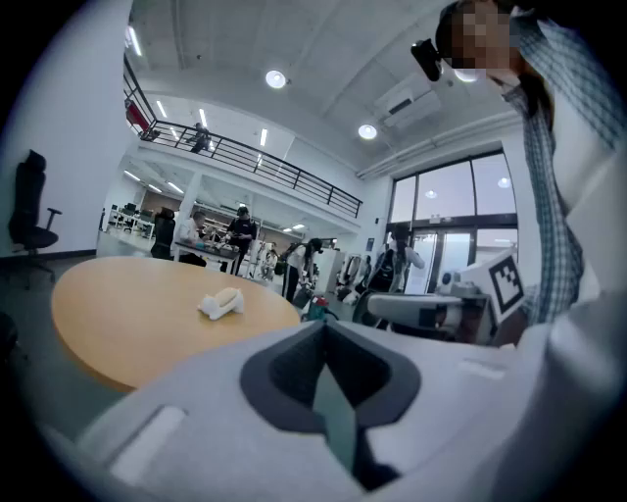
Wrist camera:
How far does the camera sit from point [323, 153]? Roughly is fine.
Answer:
4.8 m
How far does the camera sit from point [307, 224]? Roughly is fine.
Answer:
6.0 m
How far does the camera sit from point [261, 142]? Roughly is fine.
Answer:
5.2 m
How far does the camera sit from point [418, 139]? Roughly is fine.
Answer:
3.1 m
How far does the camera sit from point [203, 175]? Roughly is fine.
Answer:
3.0 m
